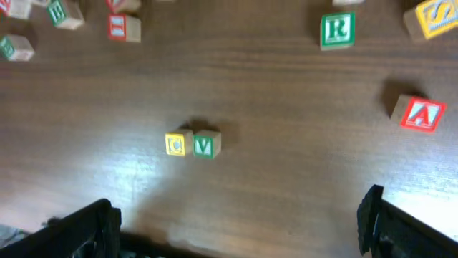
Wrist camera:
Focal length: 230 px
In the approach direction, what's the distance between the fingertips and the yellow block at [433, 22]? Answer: 159 mm.
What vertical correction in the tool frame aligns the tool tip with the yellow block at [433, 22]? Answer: Up: 72 mm.
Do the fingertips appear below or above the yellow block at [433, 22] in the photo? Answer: Below.
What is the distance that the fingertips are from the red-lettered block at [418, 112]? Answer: 238 mm.
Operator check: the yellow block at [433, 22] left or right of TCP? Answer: Right.
